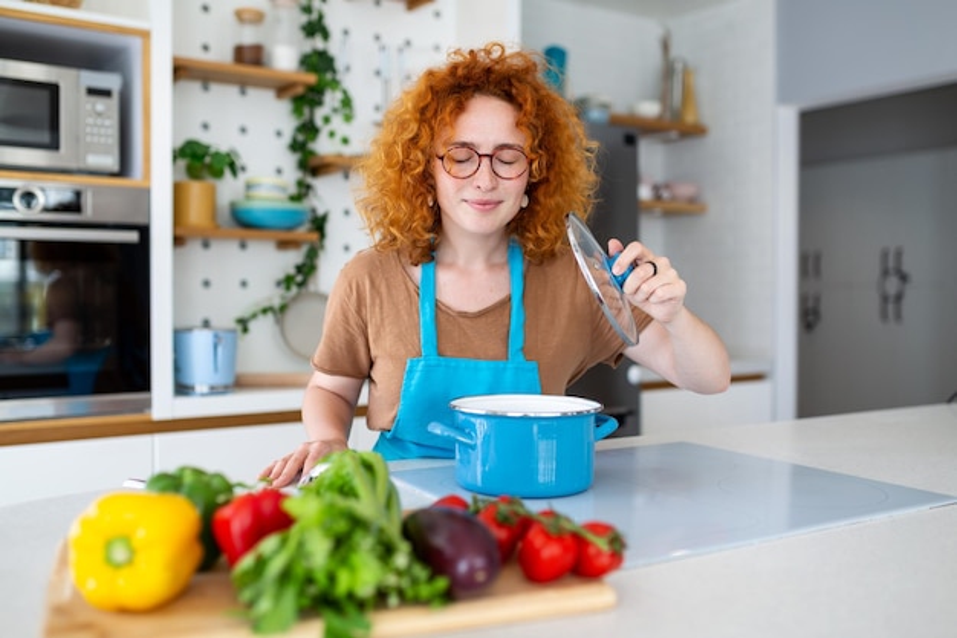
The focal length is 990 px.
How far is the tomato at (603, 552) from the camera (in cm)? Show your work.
Opposite edges: (600, 521), (600, 577)
Real size ≈ 5.5 cm
Apparent size = 577 - 521 = 56 px
Depth = focal length × real size / apparent size = 990 × 5.5 / 56 = 97.2 cm
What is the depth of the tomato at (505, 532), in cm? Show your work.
Opposite edges: (484, 504), (511, 556)
Real size ≈ 6.0 cm
Apparent size = √((511 - 484)² + (556 - 504)²) = 59 px
Depth = focal length × real size / apparent size = 990 × 6.0 / 59 = 100.7 cm
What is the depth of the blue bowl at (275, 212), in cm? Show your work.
Opposite edges: (231, 213), (310, 216)
Real size ≈ 26.9 cm
Apparent size = √((310 - 231)² + (216 - 213)²) = 79 px
Depth = focal length × real size / apparent size = 990 × 26.9 / 79 = 337.1 cm
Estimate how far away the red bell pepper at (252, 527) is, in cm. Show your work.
Opposite edges: (216, 542), (286, 495)
Real size ≈ 7.9 cm
Apparent size = √((286 - 216)² + (542 - 495)²) = 84 px
Depth = focal length × real size / apparent size = 990 × 7.9 / 84 = 93.1 cm
